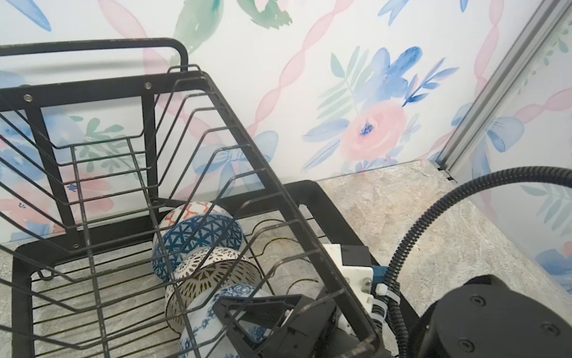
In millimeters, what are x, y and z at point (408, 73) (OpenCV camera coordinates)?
(193, -156, 595)

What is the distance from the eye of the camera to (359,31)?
49.6 centimetres

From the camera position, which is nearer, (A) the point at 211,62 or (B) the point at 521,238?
(A) the point at 211,62

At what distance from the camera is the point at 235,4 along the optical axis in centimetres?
38.9

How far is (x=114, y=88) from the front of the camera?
27.6cm

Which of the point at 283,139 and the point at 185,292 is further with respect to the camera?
the point at 283,139

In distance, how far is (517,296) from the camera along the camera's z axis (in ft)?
0.556

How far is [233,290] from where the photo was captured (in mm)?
312

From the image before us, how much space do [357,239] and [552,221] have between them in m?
0.429

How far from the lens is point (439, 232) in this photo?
614 mm

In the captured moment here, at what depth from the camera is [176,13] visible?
0.362 meters

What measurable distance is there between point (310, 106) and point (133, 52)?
271 millimetres

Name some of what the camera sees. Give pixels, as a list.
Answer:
- black wire dish rack (71, 50)

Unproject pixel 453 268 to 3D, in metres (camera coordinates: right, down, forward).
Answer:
(0.262, 0.137, 0.562)

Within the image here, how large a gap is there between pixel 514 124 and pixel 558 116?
0.221 feet

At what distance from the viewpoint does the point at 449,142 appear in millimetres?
784

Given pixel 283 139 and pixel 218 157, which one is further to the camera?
pixel 283 139

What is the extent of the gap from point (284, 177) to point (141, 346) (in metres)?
0.357
